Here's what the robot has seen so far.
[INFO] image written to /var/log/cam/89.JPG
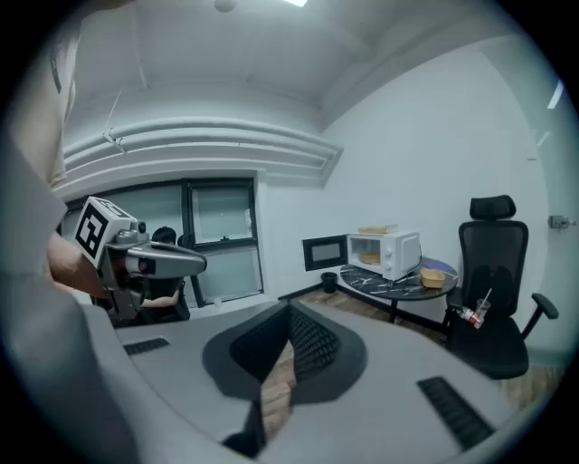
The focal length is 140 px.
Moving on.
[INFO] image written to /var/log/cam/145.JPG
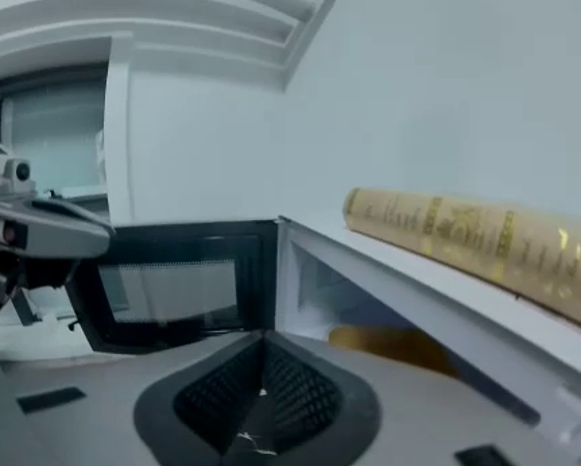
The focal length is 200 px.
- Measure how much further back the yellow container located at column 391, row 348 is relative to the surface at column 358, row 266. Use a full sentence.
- The difference in camera distance, the yellow container located at column 391, row 348 minus the surface at column 358, row 266, is 9.2 centimetres.
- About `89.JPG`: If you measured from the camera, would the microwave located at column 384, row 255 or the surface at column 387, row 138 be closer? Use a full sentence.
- In the comparison between the microwave located at column 384, row 255 and the surface at column 387, row 138, the closer to the camera is the microwave located at column 384, row 255.
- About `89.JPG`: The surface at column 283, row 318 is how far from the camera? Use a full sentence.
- The surface at column 283, row 318 is at a depth of 9.8 centimetres.
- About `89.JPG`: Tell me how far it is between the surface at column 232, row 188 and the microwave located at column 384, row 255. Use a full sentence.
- The real-world distance between the surface at column 232, row 188 and the microwave located at column 384, row 255 is approximately 182.9 centimetres.
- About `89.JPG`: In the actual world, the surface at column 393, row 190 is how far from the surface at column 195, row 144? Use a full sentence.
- Going straight from the surface at column 393, row 190 to the surface at column 195, row 144 covers 208.0 centimetres.
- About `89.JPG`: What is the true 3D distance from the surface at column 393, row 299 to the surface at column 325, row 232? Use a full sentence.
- In the real scene, the surface at column 393, row 299 and the surface at column 325, row 232 are separated by 157.9 centimetres, point to point.
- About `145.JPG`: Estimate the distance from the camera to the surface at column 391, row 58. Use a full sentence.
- The depth of the surface at column 391, row 58 is 62.0 centimetres.
